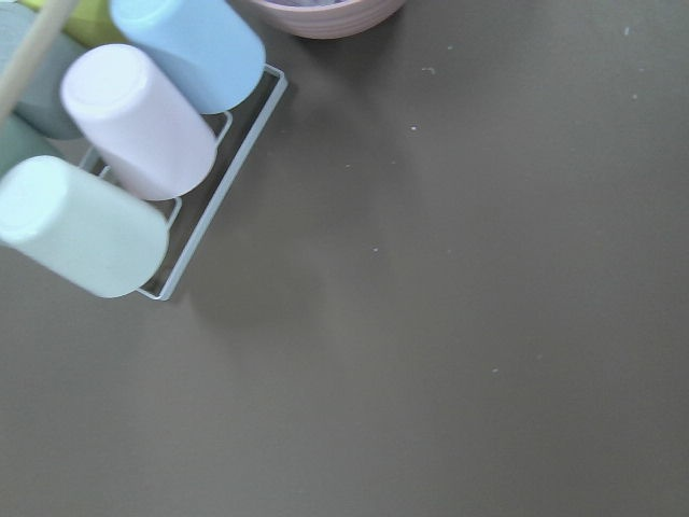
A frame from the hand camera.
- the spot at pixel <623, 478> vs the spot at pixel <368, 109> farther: the spot at pixel <368, 109>
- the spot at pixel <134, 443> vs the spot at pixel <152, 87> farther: the spot at pixel <134, 443>
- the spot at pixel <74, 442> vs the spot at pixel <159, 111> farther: the spot at pixel <74, 442>
